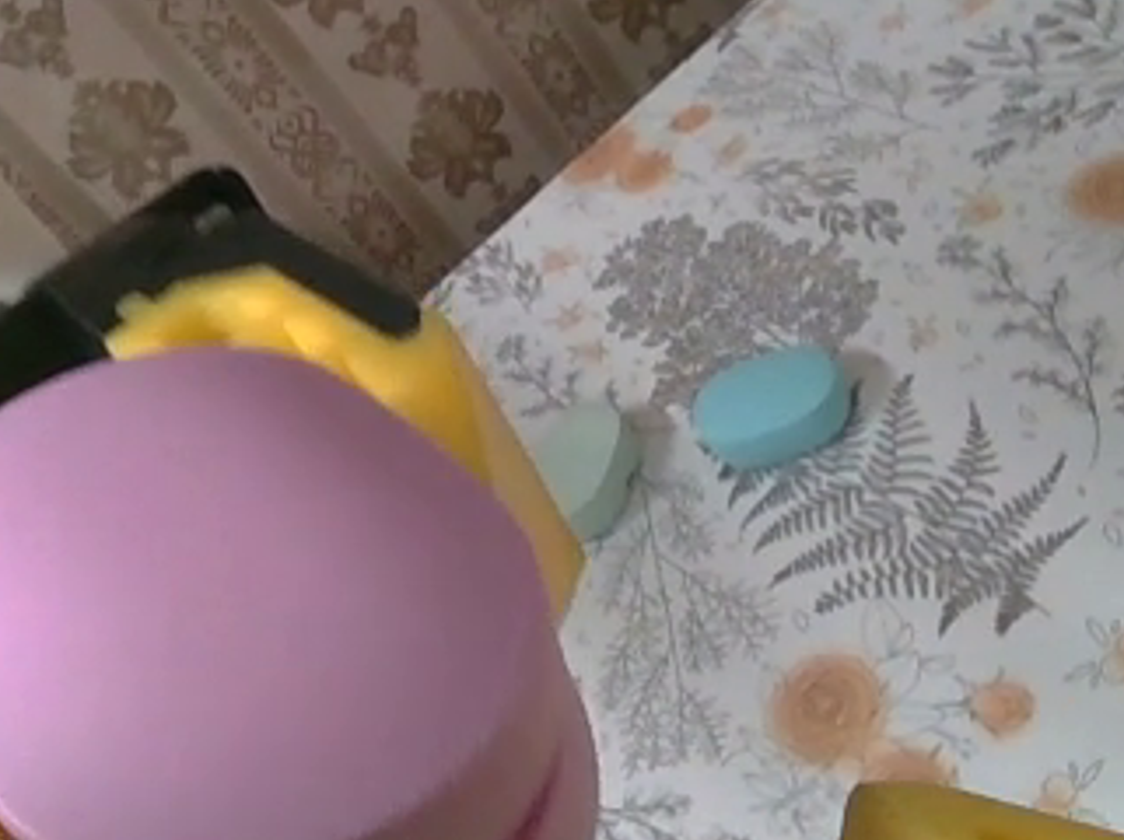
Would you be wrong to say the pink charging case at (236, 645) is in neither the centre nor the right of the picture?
No
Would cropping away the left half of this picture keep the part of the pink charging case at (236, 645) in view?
No
